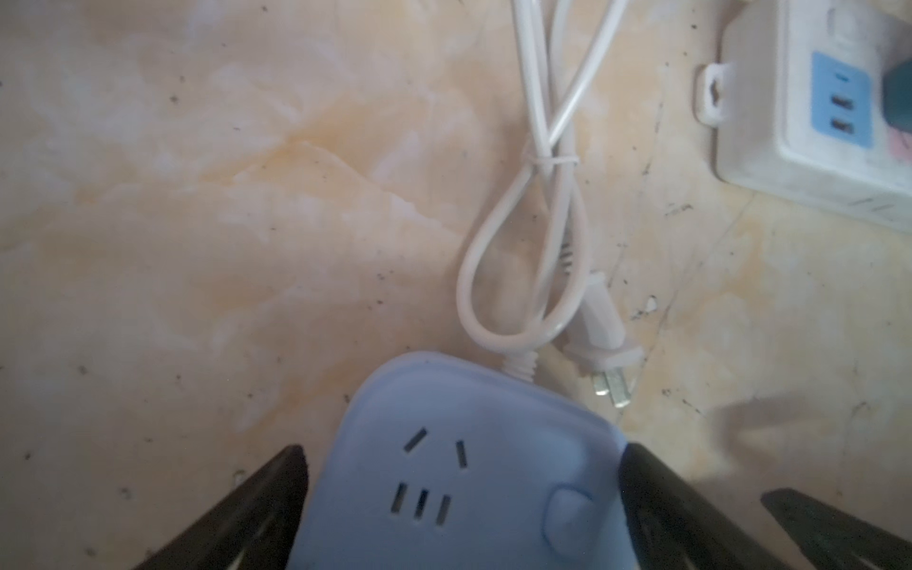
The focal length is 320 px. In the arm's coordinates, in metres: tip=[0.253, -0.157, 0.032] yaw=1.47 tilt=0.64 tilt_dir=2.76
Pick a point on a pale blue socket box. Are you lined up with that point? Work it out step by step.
Pale blue socket box: pixel (469, 469)
Where the gripper would land if it went straight down: (460, 467)
Gap right in the image ≈ 0.001 m
Gap up in the image ≈ 0.001 m
Image right, in the arm's axes = (cos(yaw), sin(yaw)) = (cos(1.47), sin(1.47)) = (0.101, 0.995)
Image up, in the arm's axes = (-sin(yaw), cos(yaw)) = (-0.995, 0.101)
Move = gap right · image right + gap up · image up = 0.001 · (0.101, 0.995) + 0.001 · (-0.995, 0.101) = (-0.001, 0.001) m
Goal = tip + move = (0.253, -0.157) + (-0.001, 0.001) = (0.252, -0.156) m
Distance to move = √((-0.001)² + 0.001²) = 0.001 m
Lined up (within 0.02 m)? 0.001 < 0.02, so yes
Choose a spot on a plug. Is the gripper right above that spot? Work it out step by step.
Plug: pixel (602, 340)
Where the gripper would land if it went straight down: (460, 467)
Gap right in the image ≈ 0.047 m
Gap up in the image ≈ 0.034 m
Image right, in the arm's axes = (cos(yaw), sin(yaw)) = (cos(1.47), sin(1.47)) = (0.101, 0.995)
Image up, in the arm's axes = (-sin(yaw), cos(yaw)) = (-0.995, 0.101)
Move = gap right · image right + gap up · image up = 0.047 · (0.101, 0.995) + 0.034 · (-0.995, 0.101) = (-0.029, 0.050) m
Goal = tip + move = (0.253, -0.157) + (-0.029, 0.050) = (0.224, -0.107) m
Distance to move = √((-0.029)² + 0.050²) = 0.058 m
Lined up (within 0.02 m)? 0.058 ≥ 0.02, so no
